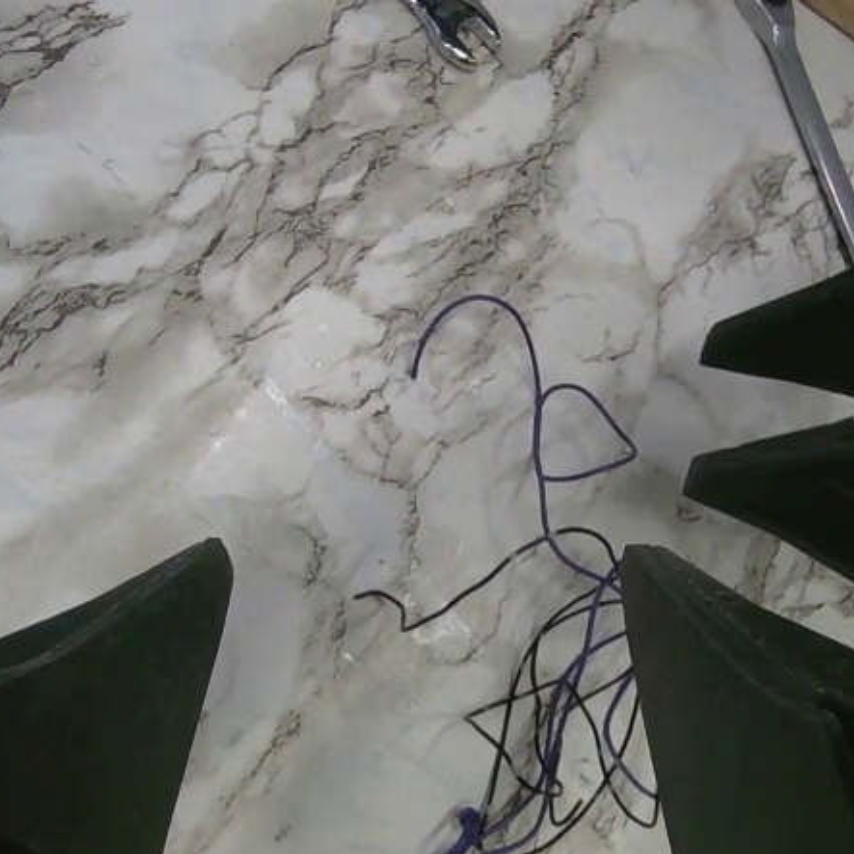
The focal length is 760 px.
is the silver wrench at (775, 37) left of the jaws no
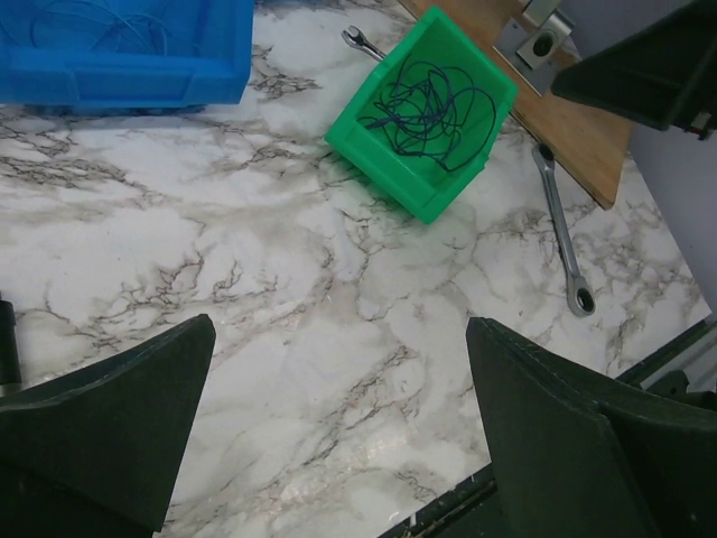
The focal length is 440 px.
is the blue bin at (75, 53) left of the jaws yes
